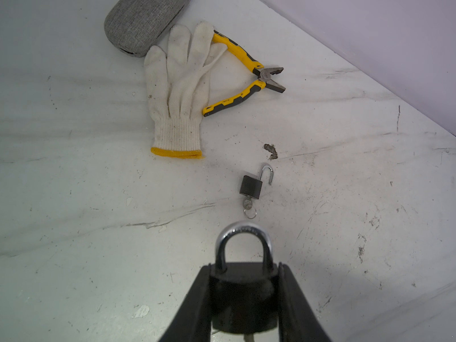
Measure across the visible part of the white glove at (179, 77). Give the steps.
Real size ≈ 20.1 cm
Endpoints: (161, 156), (190, 32)
Apparent size = √((190 − 161)² + (156 − 32)²) = 127 px
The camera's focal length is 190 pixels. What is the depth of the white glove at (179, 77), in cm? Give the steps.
Depth = focal length × real size / apparent size = 190 × 20.1 / 127 = 30.1 cm
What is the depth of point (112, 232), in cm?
24.2
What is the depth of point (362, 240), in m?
0.377
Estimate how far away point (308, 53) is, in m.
0.408
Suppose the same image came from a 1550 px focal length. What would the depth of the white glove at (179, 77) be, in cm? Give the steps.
Depth = focal length × real size / apparent size = 1550 × 20.1 / 127 = 245.3 cm
